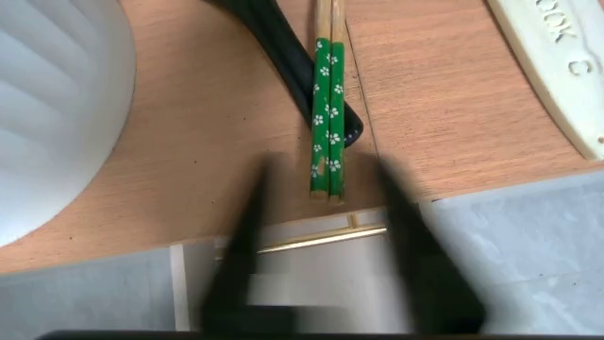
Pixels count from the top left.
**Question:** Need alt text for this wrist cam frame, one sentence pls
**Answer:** Wrist camera view of a wooden surface with green floral chopsticks, a black handle and a ridged white object, with blurred dark gripper fingers in front.

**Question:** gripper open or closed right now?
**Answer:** Open

**Question:** Estimate how far from the lens the surface at [309, 206] is. Round it.
**Answer:** 6 in

**Question:** What's the depth of the surface at [189, 92] in this frame? Round it.
**Answer:** 7 in

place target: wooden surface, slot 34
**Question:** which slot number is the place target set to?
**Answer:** The place target is set to slot 34.

**Question:** Compute the depth of the black utensil handle at pixel [302, 76] in camera coordinates. Round it.
**Answer:** 6 in

**Question:** Which one's further back, the surface at [474, 54] or the surface at [515, 203]?
**Answer:** the surface at [515, 203]

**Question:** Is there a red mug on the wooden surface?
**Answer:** No, there's no red mug in view.

